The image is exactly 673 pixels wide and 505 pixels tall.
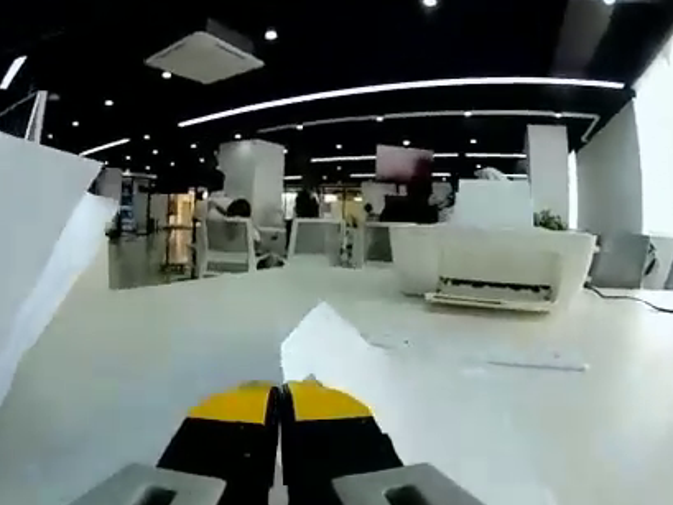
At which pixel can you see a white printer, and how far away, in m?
[499,268], 0.643 m

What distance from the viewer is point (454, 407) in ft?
0.861

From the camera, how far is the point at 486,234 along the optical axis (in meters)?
0.618

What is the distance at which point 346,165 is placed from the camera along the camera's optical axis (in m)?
5.783

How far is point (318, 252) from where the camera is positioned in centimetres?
279.6

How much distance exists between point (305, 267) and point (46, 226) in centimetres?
94.7

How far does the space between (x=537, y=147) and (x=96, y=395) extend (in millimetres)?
5962

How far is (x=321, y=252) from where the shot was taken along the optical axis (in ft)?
9.217

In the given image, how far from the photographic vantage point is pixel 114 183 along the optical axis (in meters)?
4.536

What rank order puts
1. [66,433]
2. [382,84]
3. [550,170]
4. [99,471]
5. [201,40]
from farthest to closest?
[550,170]
[382,84]
[201,40]
[66,433]
[99,471]

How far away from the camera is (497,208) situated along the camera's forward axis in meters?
0.864

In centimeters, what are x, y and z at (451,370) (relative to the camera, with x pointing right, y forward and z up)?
(12.5, 33.9, -12.5)

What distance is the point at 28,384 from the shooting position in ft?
0.618

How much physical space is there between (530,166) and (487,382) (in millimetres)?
5583

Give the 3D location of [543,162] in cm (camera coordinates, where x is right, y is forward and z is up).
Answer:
(337.8, 470.5, 133.6)

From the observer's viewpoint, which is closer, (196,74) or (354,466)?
(354,466)

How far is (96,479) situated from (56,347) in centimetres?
22.2

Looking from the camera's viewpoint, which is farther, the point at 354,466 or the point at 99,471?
the point at 99,471
